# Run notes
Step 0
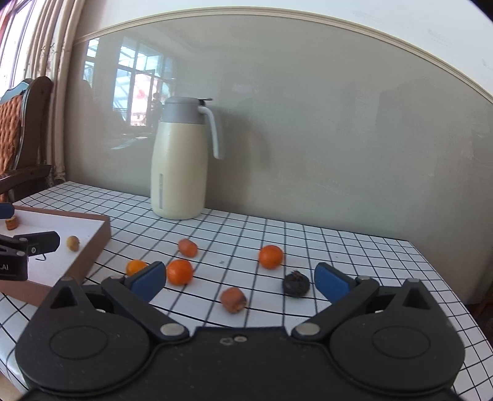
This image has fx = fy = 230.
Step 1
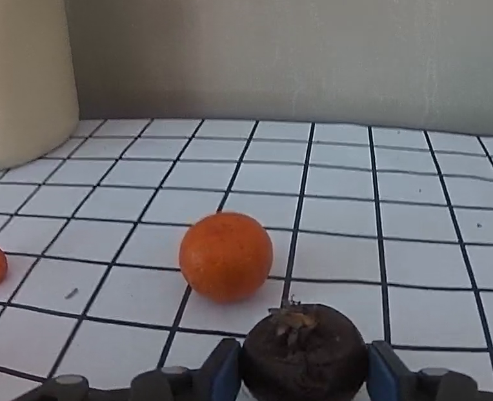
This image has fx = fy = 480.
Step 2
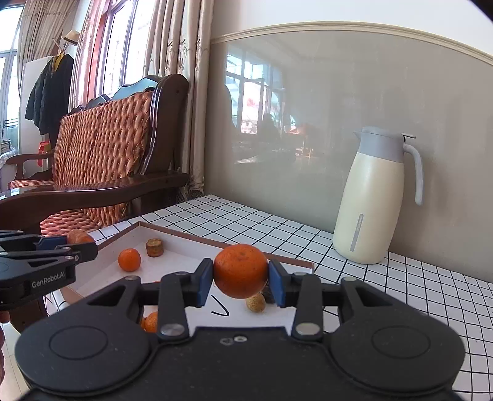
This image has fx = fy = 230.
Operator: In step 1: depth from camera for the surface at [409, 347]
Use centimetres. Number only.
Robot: 19.6
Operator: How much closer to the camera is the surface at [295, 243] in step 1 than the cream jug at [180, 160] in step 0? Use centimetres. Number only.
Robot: 21.1
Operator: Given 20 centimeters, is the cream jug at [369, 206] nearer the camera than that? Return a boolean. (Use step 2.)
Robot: false
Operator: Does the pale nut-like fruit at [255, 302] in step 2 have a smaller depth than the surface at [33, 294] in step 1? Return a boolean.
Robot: false
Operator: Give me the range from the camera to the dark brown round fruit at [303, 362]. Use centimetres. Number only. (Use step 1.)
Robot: 12.6
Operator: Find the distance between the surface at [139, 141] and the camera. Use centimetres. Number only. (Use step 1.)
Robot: 39.5
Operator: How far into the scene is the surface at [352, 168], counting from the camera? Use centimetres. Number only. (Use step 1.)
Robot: 34.1
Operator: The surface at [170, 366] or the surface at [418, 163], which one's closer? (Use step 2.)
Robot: surface at [170, 366]
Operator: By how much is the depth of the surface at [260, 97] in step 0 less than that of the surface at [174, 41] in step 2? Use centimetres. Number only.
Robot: 12.9
